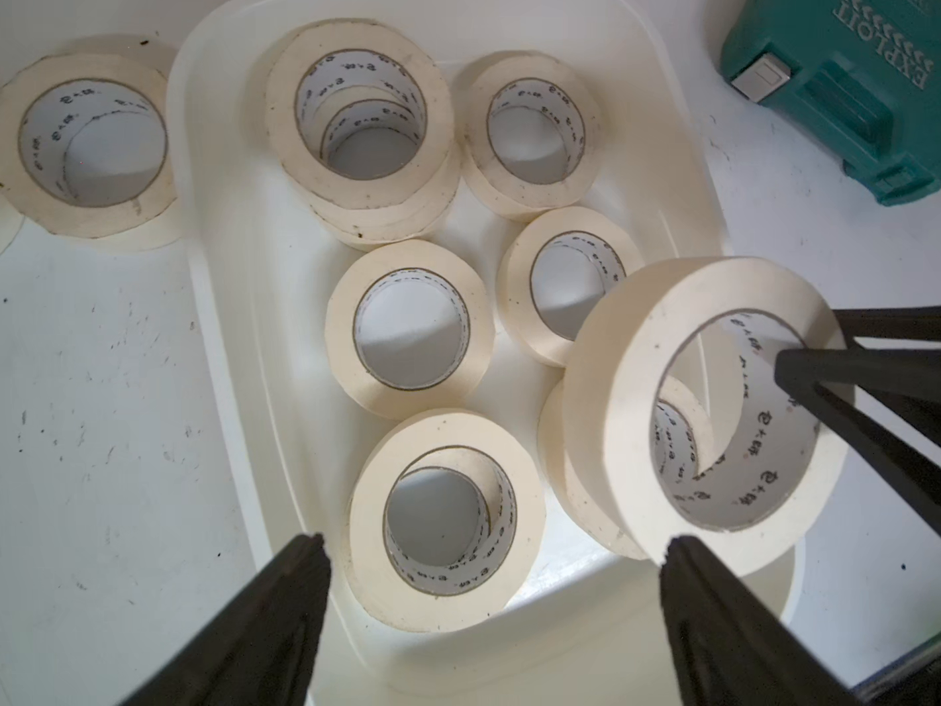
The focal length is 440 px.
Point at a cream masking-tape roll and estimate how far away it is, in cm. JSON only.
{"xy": [417, 594], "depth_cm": 25.4}
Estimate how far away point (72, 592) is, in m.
0.279
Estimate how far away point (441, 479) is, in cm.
33.2
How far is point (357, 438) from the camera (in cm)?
32.2
